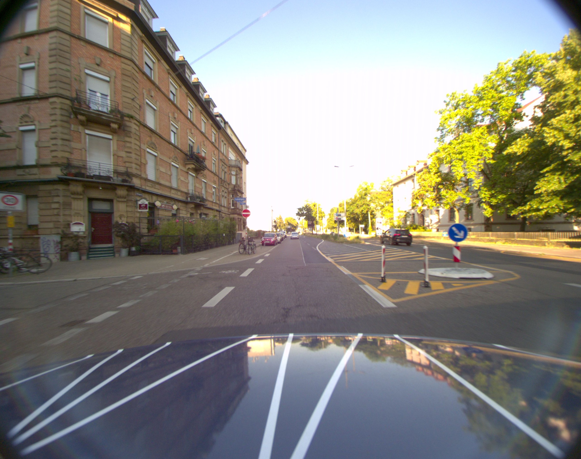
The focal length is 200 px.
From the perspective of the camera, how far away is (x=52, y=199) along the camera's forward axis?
1109cm

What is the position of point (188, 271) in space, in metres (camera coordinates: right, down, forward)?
(-4.49, 1.75, 8.93)

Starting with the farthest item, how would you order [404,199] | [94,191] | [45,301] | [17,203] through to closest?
[404,199] > [94,191] > [17,203] > [45,301]

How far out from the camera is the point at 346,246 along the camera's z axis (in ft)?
71.4

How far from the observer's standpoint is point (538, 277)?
7361mm

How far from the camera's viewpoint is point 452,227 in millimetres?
34086

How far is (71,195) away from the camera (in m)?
11.0

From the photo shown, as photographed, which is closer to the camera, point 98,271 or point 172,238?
point 98,271

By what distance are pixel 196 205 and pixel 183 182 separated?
2729 mm

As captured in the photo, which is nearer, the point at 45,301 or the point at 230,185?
the point at 45,301

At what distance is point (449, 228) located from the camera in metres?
34.6

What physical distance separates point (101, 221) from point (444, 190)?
38.7 meters

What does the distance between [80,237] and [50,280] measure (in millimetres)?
4981

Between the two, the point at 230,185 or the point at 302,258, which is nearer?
the point at 302,258

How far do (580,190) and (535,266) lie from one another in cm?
1063

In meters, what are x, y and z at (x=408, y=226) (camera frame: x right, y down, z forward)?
(23.32, -1.01, 40.90)

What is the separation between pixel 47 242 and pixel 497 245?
3360 centimetres

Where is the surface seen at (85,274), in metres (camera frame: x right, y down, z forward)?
(-8.64, 1.78, 8.53)

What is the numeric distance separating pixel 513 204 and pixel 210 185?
3562cm

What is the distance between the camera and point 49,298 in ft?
18.0

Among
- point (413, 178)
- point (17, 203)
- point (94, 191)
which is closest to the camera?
point (17, 203)

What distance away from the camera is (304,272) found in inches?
349

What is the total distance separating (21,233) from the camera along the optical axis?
37.5ft
